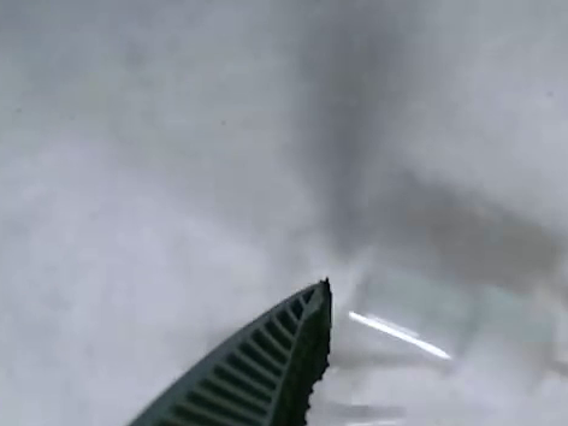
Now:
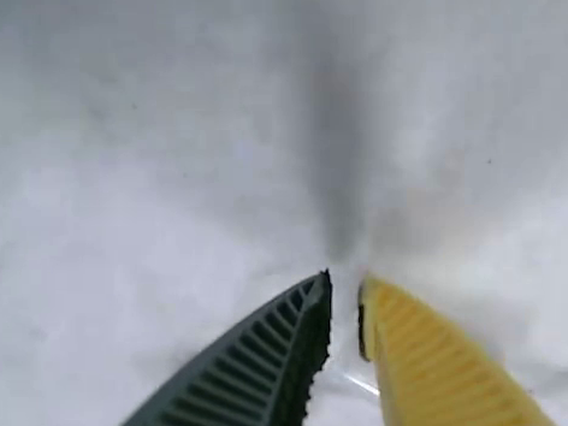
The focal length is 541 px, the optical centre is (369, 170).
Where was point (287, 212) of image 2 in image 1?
[330, 148]
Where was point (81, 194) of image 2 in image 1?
[112, 133]
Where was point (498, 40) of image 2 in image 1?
out of view
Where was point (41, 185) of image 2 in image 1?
[70, 125]
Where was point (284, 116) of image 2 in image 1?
[330, 36]
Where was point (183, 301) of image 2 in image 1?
[218, 251]
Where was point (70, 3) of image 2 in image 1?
out of view
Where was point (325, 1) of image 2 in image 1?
out of view
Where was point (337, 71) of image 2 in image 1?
out of view
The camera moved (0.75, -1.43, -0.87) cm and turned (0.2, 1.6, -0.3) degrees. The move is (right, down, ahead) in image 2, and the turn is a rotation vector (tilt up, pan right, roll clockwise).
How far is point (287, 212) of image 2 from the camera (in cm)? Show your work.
Match in image 1: (330, 148)
Lens distortion: small
Corrected for the turn = (330, 148) rotated by (-0.2, -1.6, 0.3) degrees = (315, 150)
Shift in y = 150 - 212 = -62 px
Pixels from centre = 150 - 170 = -20 px
Depth = (focal length · move down - pixels from centre · move ahead) / shift = (541 · (-1.43) - (-20) · (-0.87)) / (-62) = (-773.63 - 17.4) / (-62) = -791.03 / (-62) = 12.8 cm
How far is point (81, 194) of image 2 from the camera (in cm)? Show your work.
Match in image 1: (112, 133)
Lens distortion: small
Corrected for the turn = (112, 133) rotated by (-0.2, -1.6, 0.3) degrees = (93, 133)
Shift in y = 133 - 194 = -61 px
Pixels from centre = 133 - 170 = -37 px
Depth = (focal length · move down - pixels from centre · move ahead) / shift = (541 · (-1.43) - (-37) · (-0.87)) / (-61) = (-773.63 - 32.19) / (-61) = -805.82 / (-61) = 13.2 cm
